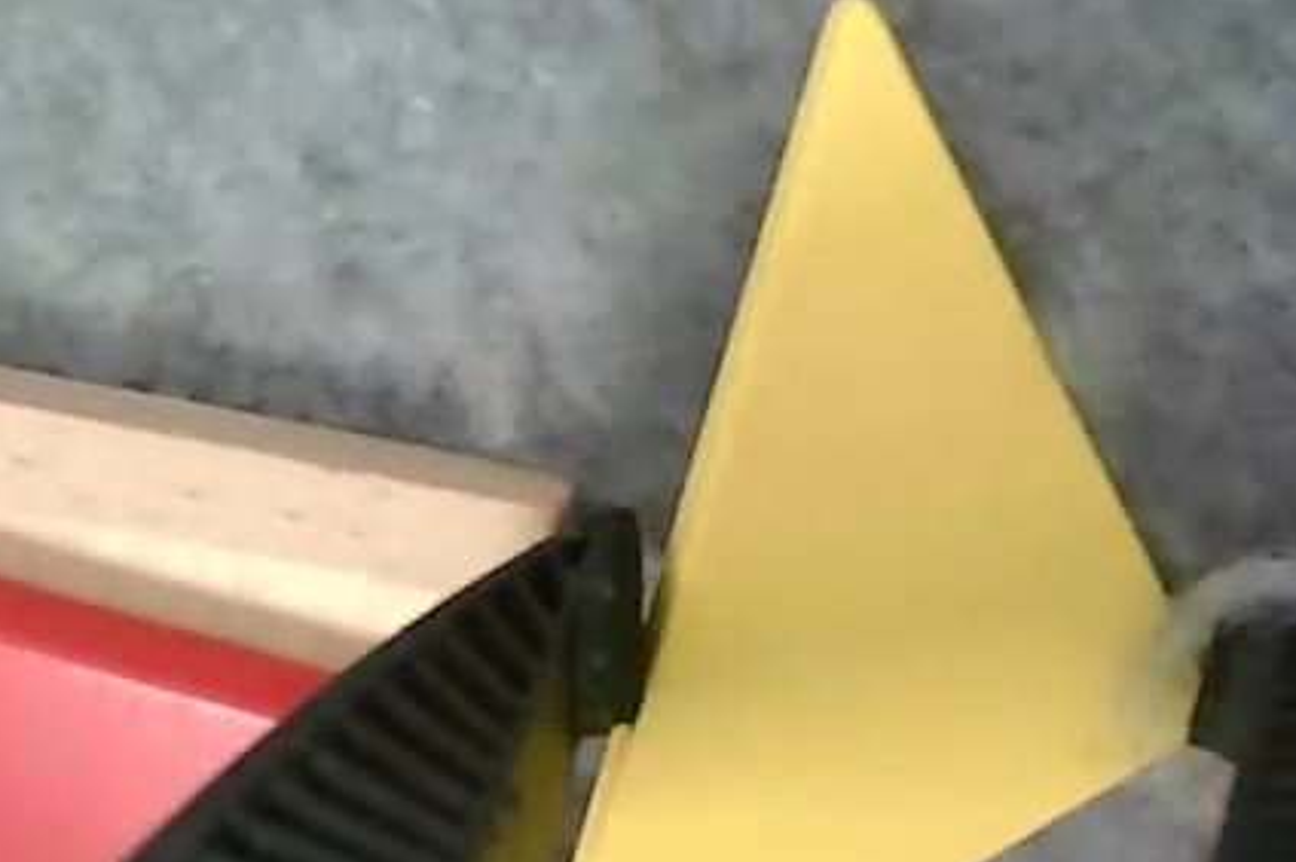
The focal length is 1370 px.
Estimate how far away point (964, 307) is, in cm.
11.3
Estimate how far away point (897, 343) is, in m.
0.113
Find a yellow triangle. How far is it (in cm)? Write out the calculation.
Pixel: (915, 597)
Opposite edges: (675, 528), (1133, 662)
Size in pixels = √((1133 - 675)² + (662 - 528)²) = 477 px
Actual size ≈ 4.2 cm
Distance = focal length · actual size / size in pixels = 1370 · 4.2 / 477 = 12.1 cm
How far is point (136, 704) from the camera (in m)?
0.127
